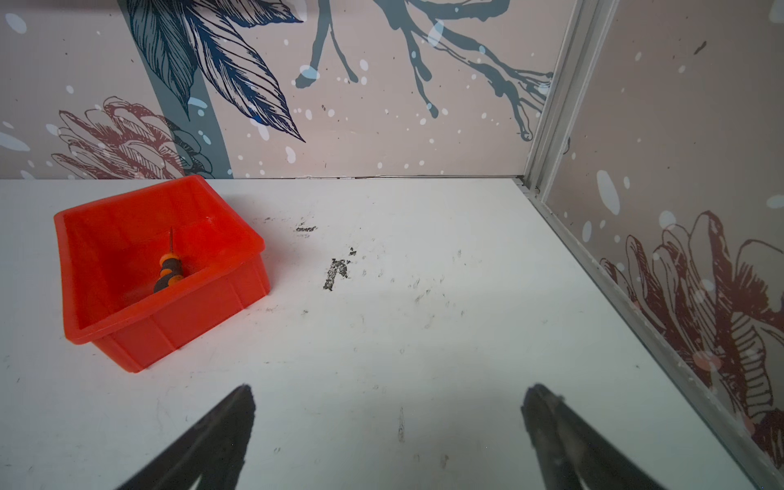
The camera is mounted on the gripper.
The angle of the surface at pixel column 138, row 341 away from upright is 6°.
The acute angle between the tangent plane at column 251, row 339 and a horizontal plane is 0°.
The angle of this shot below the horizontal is 39°.
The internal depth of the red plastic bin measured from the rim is 5.5cm.
